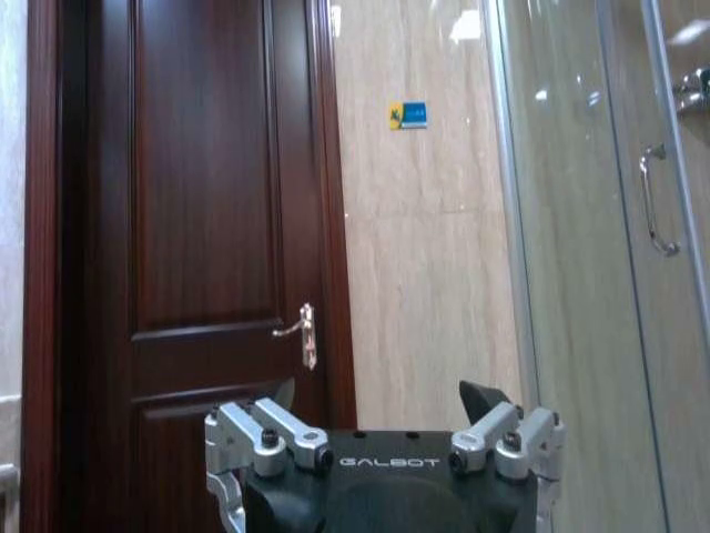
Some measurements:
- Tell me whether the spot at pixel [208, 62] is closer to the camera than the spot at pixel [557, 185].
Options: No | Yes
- No
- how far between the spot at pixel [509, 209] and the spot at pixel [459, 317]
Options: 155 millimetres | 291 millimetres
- 291 millimetres
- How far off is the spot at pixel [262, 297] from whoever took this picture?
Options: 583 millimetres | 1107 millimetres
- 1107 millimetres
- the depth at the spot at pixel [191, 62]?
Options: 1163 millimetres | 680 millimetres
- 1163 millimetres
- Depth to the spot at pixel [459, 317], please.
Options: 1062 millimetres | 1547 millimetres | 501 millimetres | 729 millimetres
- 1062 millimetres
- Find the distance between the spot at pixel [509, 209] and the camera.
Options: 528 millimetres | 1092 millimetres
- 1092 millimetres
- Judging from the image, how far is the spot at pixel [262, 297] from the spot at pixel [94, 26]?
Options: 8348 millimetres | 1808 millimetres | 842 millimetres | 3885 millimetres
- 842 millimetres
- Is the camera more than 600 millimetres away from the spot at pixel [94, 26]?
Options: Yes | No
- Yes
